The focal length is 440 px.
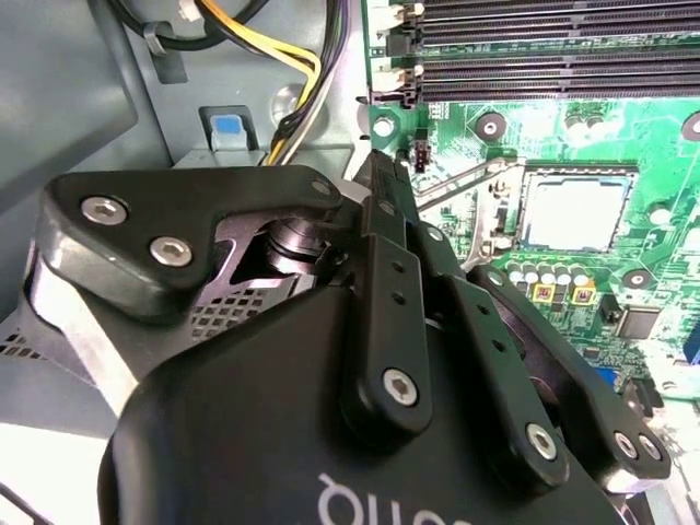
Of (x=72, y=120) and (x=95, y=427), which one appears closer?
(x=95, y=427)

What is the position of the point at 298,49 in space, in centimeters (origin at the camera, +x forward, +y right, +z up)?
(13.3, -1.5, 6.5)

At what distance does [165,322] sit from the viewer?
0.075m

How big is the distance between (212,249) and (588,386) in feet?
0.297

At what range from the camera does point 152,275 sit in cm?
6.9

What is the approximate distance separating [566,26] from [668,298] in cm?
14.3

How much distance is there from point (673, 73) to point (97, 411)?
0.203m

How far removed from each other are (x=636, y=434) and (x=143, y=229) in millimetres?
110

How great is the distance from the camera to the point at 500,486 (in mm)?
69

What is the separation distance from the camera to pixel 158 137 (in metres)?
0.216

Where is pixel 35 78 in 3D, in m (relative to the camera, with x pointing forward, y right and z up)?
(0.148, -0.108, 0.063)

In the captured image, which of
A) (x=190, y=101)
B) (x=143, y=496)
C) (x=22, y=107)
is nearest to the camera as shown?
(x=143, y=496)

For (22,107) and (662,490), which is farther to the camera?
(662,490)

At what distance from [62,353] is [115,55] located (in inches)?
6.16

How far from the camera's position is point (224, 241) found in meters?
0.098

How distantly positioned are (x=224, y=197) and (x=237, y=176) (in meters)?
0.011

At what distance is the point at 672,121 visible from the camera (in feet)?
0.527

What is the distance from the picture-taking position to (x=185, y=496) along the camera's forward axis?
48 mm

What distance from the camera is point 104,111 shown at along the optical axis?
180 mm

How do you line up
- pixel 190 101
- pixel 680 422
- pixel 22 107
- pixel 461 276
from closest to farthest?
pixel 461 276, pixel 22 107, pixel 190 101, pixel 680 422

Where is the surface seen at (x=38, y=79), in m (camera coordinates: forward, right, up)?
(0.150, -0.108, 0.063)

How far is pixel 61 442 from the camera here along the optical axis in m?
0.099

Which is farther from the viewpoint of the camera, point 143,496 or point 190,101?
point 190,101
